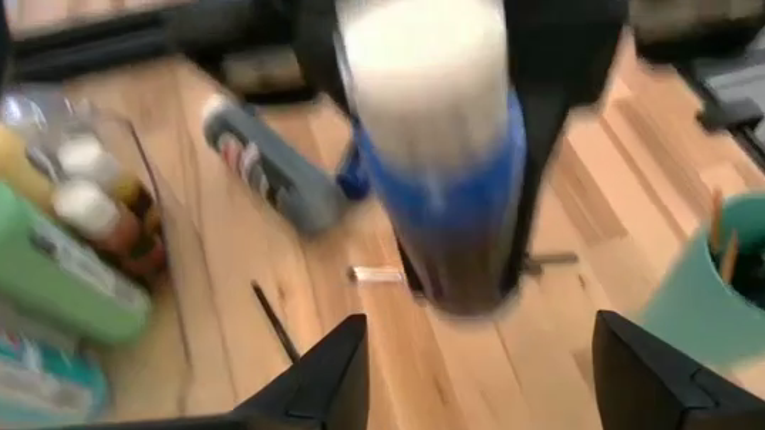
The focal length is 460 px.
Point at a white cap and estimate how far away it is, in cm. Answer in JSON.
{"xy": [87, 208], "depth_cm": 28.6}
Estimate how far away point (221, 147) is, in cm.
38.7
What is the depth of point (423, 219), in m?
0.090
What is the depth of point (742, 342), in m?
0.231
